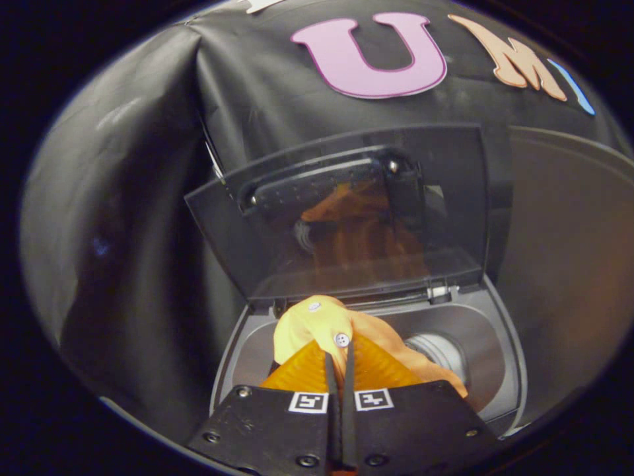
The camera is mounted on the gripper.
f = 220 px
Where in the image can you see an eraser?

eraser not found

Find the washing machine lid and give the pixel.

(337, 211)

